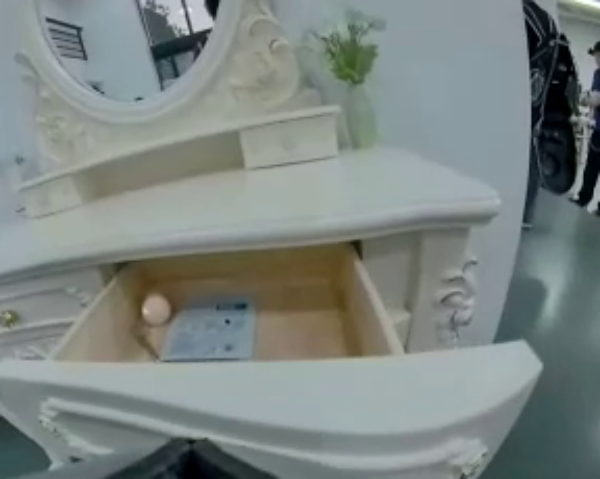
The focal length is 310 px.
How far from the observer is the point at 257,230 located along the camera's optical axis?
32.0 cm

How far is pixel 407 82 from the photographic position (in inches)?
26.95

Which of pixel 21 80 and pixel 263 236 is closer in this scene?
pixel 263 236

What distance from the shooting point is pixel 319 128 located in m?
0.573

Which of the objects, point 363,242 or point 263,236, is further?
point 363,242

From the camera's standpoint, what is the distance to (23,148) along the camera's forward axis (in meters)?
0.613

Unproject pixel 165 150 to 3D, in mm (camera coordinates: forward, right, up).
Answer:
(614, -271, 195)

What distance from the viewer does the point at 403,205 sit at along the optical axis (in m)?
0.330

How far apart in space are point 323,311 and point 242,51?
53.6cm

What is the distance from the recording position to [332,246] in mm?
434

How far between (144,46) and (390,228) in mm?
658

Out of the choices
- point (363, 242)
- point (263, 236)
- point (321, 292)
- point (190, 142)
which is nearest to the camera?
point (263, 236)

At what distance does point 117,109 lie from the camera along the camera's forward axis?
61.5cm

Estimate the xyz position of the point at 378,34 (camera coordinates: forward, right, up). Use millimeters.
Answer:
(575, 165, 382)

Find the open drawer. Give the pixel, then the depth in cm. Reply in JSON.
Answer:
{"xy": [240, 307], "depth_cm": 41.0}

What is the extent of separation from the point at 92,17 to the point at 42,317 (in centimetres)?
68.7

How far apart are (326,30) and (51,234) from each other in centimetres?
59.7

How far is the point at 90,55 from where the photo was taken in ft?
1.922
